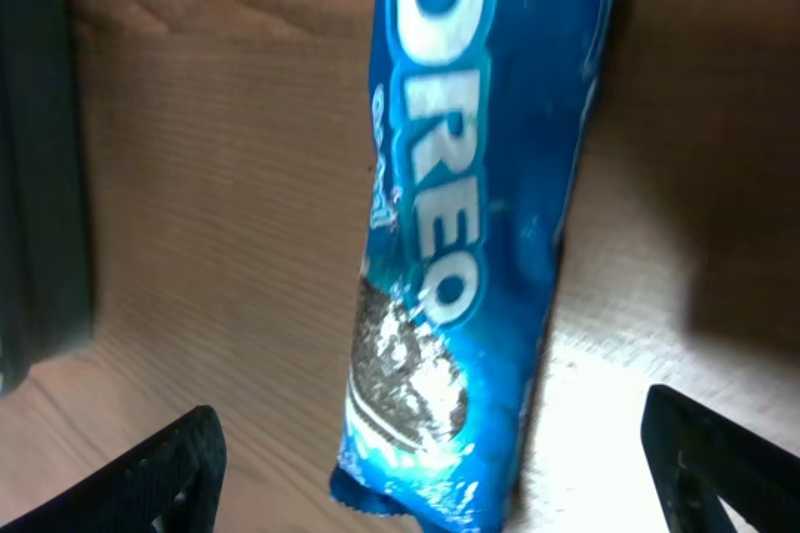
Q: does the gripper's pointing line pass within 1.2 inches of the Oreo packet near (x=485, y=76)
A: No.
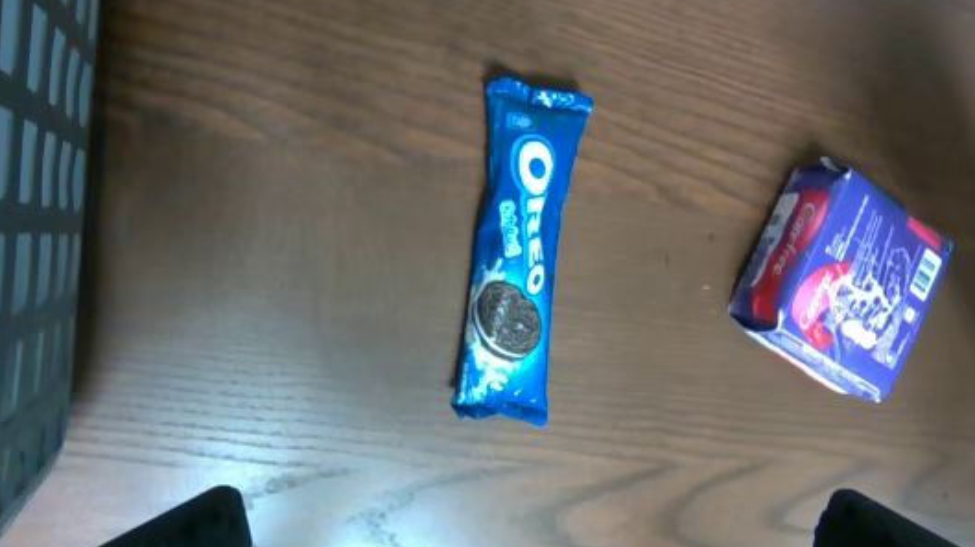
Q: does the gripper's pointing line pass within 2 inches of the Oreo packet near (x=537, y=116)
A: Yes.
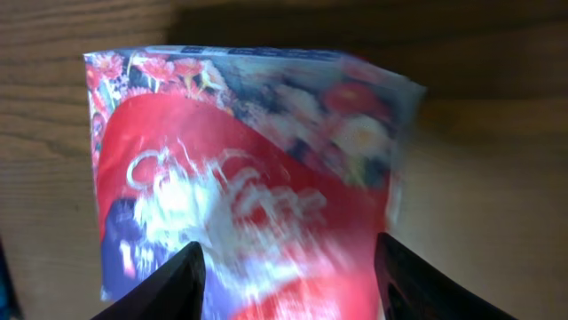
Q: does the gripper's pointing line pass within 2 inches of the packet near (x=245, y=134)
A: Yes.
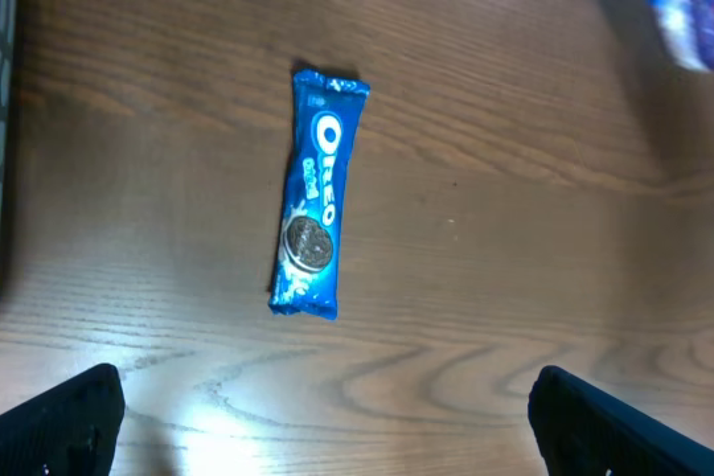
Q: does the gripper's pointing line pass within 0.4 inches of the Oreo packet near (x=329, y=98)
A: No.
